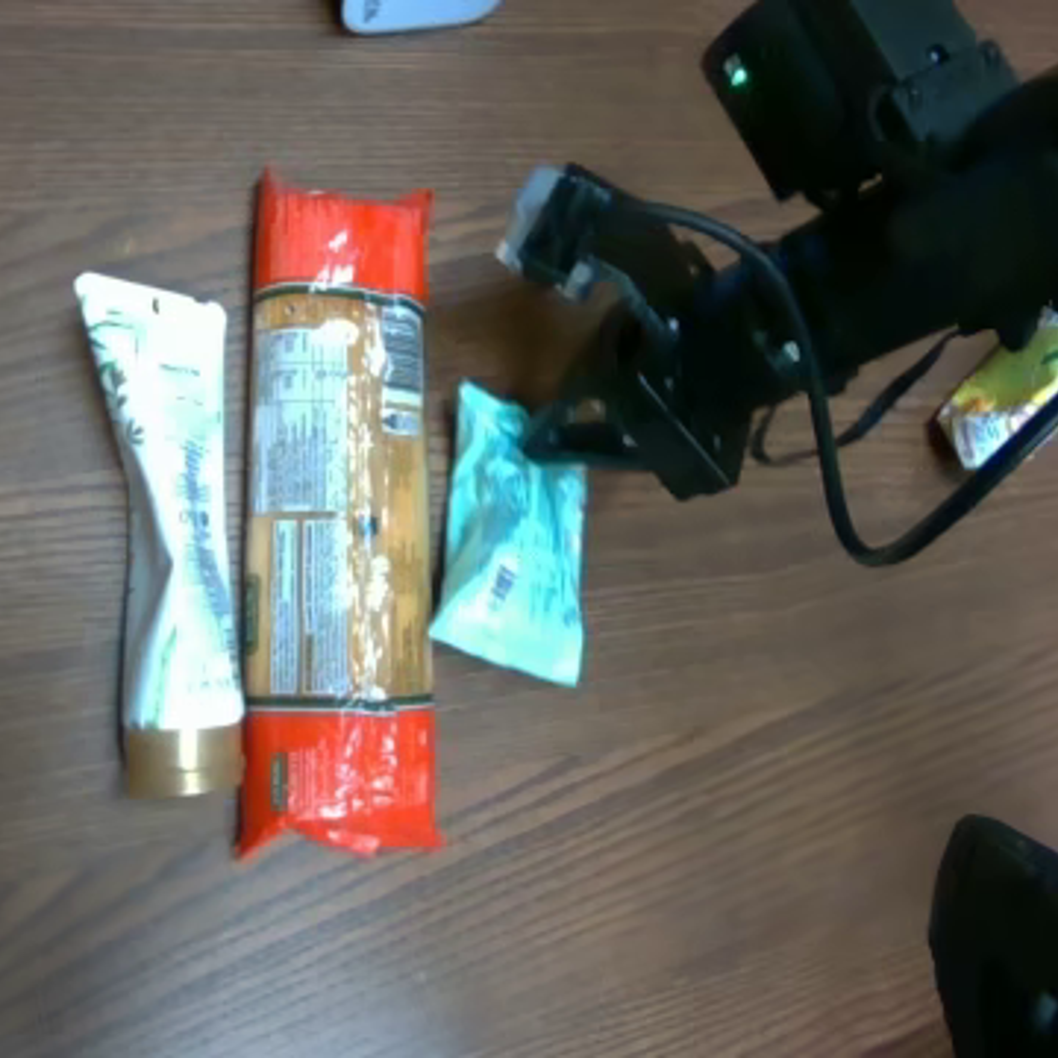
Looking at the orange pasta bag at (336,601), how wide is it?
A. 12.4cm
B. 19.3cm
C. 7.9cm
-> C.
Whats the length of the orange pasta bag at (336,601)
A. 28.4cm
B. 14.2cm
-> A.
What distance separates the packet at (518,501) from the camera?
A. 73.2cm
B. 44.6cm
-> B.
Depth of the orange pasta bag at (336,601) from the viewer?
A. 40.5cm
B. 68.6cm
C. 116.3cm
-> A.
